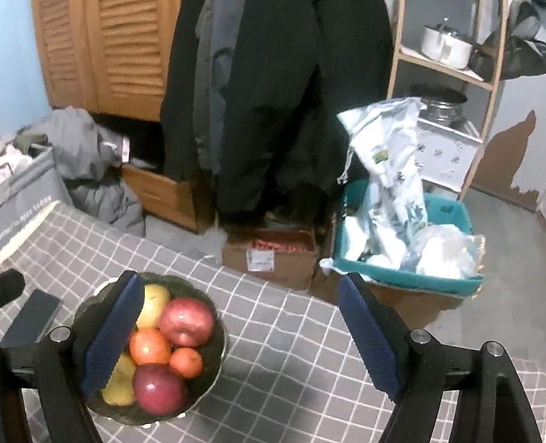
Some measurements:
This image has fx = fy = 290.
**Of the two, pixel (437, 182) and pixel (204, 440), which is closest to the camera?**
Pixel (204, 440).

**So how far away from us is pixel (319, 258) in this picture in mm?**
Approximately 838 millimetres.

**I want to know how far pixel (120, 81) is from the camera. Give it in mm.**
Approximately 715 millimetres.

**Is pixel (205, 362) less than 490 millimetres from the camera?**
Yes.

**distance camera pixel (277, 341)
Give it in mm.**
Approximately 389 millimetres.

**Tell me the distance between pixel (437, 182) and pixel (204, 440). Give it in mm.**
Approximately 789 millimetres.

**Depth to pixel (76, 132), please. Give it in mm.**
Approximately 711 millimetres.

